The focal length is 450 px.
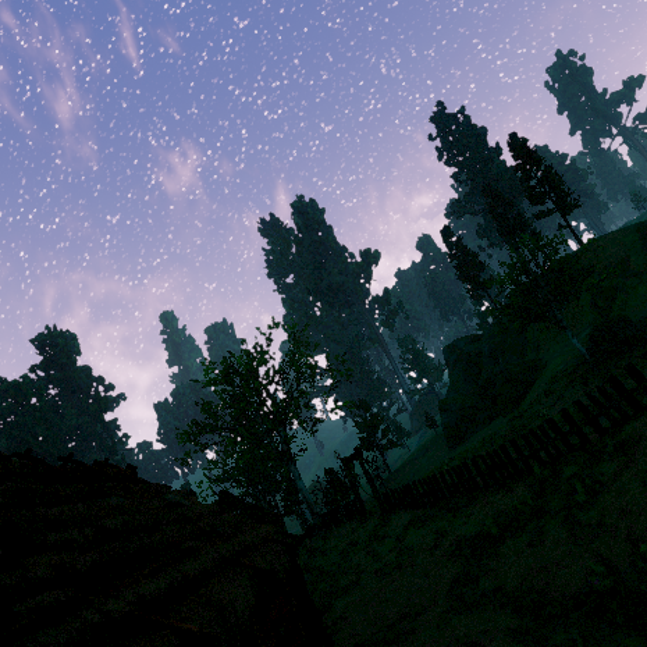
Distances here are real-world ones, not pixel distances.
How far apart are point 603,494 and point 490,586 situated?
4.00 meters

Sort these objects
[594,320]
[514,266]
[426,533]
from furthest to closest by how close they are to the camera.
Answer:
[594,320] > [514,266] > [426,533]

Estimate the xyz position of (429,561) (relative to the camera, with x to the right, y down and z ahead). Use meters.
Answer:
(3.73, 8.23, 15.00)

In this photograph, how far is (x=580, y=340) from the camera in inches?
1509

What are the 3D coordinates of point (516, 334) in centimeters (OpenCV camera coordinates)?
(2359, 135, 5149)

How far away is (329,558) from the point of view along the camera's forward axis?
22894 mm

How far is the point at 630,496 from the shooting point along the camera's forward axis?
8.98 meters

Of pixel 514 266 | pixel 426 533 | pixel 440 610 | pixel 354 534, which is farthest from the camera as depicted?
pixel 514 266

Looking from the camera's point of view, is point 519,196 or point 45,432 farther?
point 45,432

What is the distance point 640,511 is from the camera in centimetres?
850

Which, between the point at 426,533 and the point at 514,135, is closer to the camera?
the point at 426,533

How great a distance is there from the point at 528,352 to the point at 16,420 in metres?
82.0

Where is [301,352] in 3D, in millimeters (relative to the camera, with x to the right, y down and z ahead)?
(-1657, 2529, 38796)

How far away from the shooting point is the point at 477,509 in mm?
15130

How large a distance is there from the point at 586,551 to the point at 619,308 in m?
35.1

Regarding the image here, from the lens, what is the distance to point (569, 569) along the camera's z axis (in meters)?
9.55

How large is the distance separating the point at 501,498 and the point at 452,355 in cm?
5009

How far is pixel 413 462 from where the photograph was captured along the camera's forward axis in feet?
188

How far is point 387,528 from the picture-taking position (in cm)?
2126

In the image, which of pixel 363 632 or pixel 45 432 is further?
pixel 45 432

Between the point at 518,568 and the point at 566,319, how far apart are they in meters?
37.9

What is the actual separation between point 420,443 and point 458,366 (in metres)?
18.6

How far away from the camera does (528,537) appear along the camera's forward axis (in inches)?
461
